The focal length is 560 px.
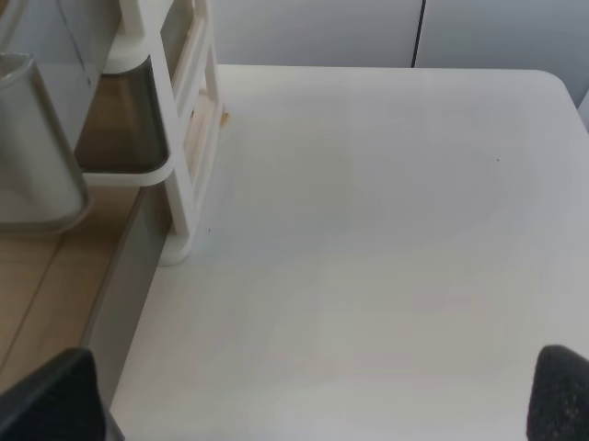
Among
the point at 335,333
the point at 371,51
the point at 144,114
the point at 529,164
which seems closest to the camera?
the point at 144,114

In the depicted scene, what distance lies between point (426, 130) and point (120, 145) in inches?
12.13

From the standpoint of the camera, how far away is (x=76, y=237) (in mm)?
450

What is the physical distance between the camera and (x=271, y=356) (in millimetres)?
393

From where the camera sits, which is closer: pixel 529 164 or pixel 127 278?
pixel 127 278

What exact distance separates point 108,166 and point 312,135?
8.87 inches

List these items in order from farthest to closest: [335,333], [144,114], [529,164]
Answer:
[529,164]
[335,333]
[144,114]

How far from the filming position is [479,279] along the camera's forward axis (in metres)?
0.437

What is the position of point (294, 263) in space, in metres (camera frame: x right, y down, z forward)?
(-0.002, 0.033, 0.445)

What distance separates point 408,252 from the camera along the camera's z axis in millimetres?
453

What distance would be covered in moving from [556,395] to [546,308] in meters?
0.349

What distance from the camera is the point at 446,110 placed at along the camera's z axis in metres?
0.567

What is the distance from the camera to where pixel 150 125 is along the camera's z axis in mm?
347

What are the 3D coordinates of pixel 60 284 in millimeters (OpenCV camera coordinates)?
(-177, 47, 425)

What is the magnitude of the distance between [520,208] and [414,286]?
13.1 cm

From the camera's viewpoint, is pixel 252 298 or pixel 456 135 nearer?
pixel 252 298

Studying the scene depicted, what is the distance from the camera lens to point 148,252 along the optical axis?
407 millimetres

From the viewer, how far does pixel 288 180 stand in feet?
1.645

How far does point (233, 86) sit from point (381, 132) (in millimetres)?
161

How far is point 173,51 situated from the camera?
400 millimetres

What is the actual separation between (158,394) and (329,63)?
45.3 centimetres

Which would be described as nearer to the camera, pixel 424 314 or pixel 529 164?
pixel 424 314

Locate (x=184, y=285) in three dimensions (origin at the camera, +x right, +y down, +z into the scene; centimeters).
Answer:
(-8.6, 4.9, 42.9)
